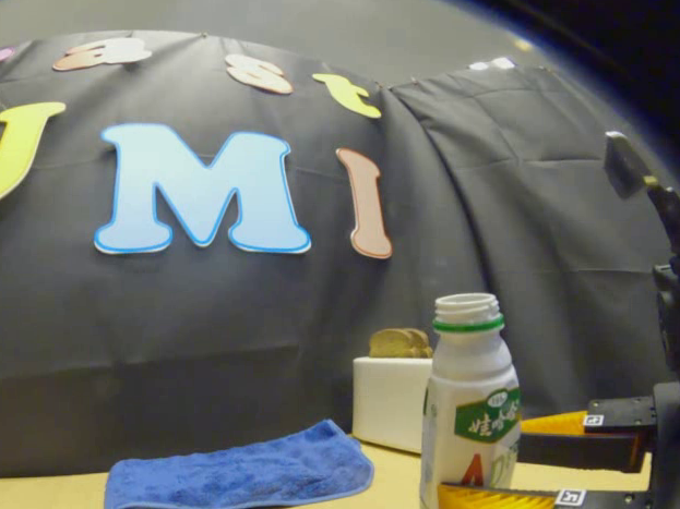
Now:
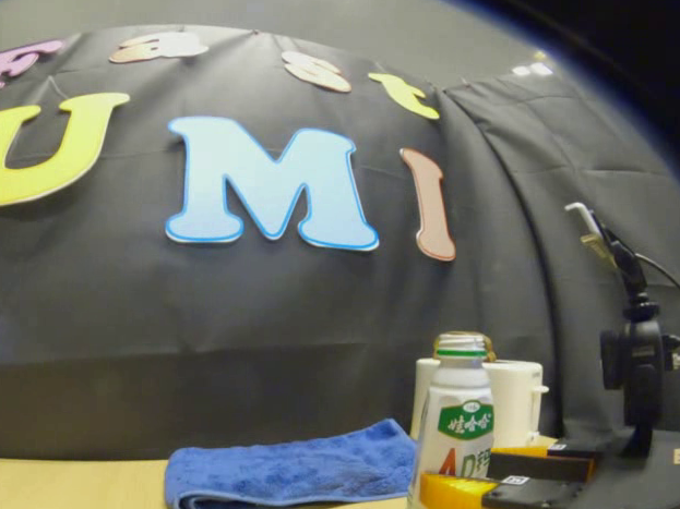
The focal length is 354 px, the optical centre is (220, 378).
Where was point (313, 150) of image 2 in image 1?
[247, 154]
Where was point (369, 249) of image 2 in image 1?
[301, 251]
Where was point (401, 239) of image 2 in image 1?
[335, 239]
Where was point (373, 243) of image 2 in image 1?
[305, 245]
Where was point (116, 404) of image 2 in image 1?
[53, 419]
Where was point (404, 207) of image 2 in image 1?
[338, 207]
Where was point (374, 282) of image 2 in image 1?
[308, 284]
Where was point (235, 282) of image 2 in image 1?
[164, 291]
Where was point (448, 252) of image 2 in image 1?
[383, 250]
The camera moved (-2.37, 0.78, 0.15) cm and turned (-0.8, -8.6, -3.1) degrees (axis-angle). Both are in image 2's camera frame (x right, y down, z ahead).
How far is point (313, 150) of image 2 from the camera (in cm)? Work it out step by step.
In image 1: (247, 154)
Lens distortion: too large to triangulate
Estimated depth ≈ 57.4 cm
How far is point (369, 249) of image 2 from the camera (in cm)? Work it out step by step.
In image 1: (301, 251)
Lens distortion: too large to triangulate
Estimated depth ≈ 60.9 cm
